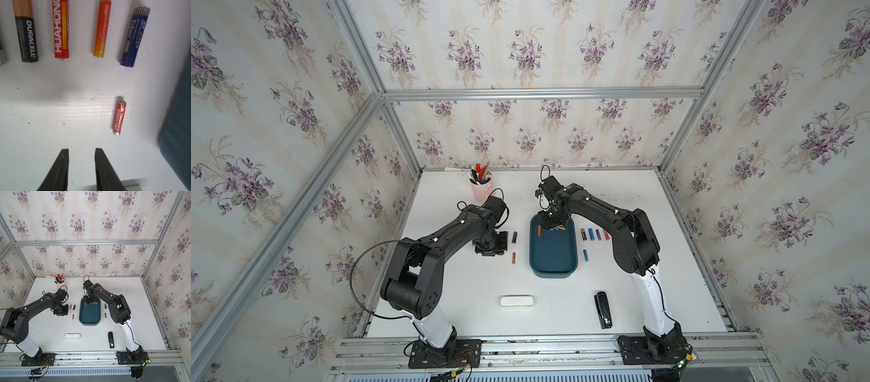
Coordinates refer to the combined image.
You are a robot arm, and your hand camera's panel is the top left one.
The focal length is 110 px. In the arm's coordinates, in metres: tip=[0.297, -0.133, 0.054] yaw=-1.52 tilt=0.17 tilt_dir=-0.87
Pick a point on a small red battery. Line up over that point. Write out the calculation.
Small red battery: pixel (119, 117)
Where the gripper would land: (78, 121)
Offset right in the picture ≈ 0.048 m
Offset up in the picture ≈ 0.008 m
Picture right, in the arm's axes = (cos(yaw), sin(yaw)) = (cos(-1.52), sin(-1.52)) = (0.051, -0.999)
Picture up, in the arm's axes = (-sin(yaw), cos(yaw)) = (0.999, 0.051)
Move = offset right * picture right + offset up * picture up = 0.048 * (0.051, -0.999) + 0.008 * (0.999, 0.051) = (0.010, -0.048) m
Target = tip + move = (0.297, -0.133) + (0.010, -0.048) = (0.307, -0.181) m
Distance to move = sqrt(0.010^2 + (-0.048)^2) = 0.049 m
Lined up already (within 0.02 m)? 0.049 >= 0.02, so no
